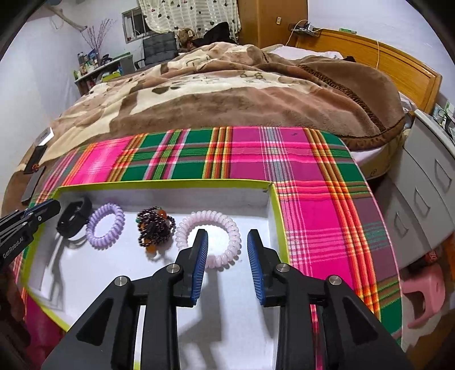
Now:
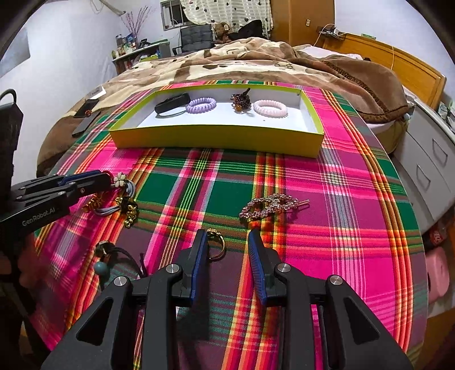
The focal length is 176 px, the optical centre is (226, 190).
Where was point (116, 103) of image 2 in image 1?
[59, 153]
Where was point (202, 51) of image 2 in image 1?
[160, 66]
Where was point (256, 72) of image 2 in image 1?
[214, 93]
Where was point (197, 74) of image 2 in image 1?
[144, 103]
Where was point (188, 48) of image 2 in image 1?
[151, 60]
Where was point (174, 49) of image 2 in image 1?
[136, 63]
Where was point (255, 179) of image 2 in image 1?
out of view
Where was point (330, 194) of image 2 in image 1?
out of view
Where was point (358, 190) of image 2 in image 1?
out of view
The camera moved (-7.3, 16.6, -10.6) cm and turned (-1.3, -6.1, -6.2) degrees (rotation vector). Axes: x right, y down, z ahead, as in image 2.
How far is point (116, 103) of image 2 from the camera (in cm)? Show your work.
In image 1: (59, 153)
Lens distortion: too large to triangulate
Depth by eye ≈ 56.2 cm
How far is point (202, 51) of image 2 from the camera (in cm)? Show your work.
In image 1: (160, 66)
Lens distortion: too large to triangulate
Depth by eye ≈ 97.2 cm
